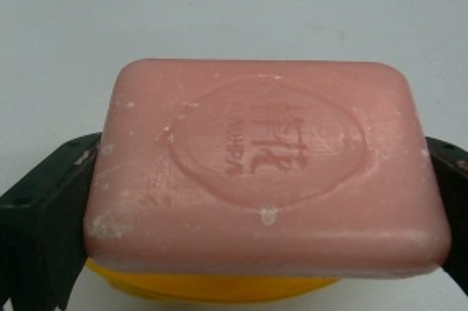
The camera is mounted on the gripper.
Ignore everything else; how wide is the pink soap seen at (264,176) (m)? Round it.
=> Somewhere near 0.05 metres.
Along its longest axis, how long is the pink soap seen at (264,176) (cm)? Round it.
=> 7 centimetres.
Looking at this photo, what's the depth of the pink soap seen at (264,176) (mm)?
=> Looks like 72 millimetres.
